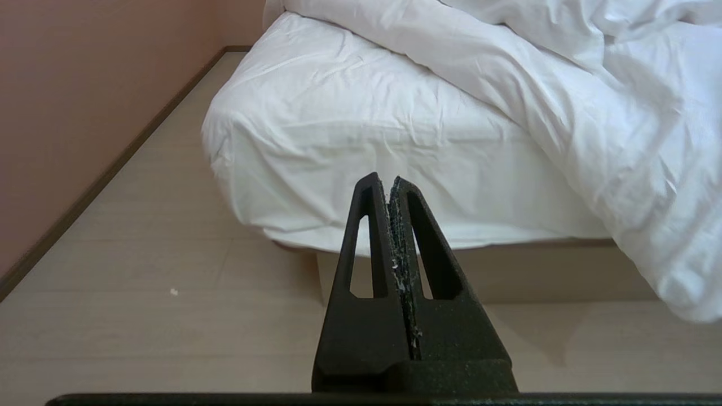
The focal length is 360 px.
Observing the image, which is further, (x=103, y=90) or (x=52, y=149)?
(x=103, y=90)

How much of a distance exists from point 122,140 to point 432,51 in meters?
1.365

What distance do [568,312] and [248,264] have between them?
867mm

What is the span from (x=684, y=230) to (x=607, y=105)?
0.195 m

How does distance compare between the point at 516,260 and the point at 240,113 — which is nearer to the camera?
the point at 240,113

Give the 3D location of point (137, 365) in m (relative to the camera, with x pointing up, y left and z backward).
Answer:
(-0.365, 0.510, -0.829)

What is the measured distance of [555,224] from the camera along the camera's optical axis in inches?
26.34

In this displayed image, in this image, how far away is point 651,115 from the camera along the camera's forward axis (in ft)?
1.613

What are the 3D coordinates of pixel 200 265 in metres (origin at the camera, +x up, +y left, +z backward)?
(-0.173, 0.463, -1.051)

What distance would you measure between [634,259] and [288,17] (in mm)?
1012

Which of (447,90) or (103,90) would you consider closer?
(447,90)

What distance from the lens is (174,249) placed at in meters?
1.100

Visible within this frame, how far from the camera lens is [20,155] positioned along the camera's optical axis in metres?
1.033

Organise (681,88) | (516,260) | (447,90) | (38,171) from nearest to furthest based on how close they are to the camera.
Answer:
(681,88) < (447,90) < (516,260) < (38,171)

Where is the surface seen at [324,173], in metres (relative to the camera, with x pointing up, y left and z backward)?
(0.056, 0.062, -0.626)

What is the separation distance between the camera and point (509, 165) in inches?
23.98

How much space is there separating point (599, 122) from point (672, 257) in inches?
8.32

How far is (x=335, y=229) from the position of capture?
2.231 ft

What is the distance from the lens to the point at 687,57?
486mm

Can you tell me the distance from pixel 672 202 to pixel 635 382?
0.544m

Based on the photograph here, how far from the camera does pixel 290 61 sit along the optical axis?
2.337 feet

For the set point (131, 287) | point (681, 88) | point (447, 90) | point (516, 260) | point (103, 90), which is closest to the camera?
point (681, 88)

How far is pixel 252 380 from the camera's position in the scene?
0.796 metres
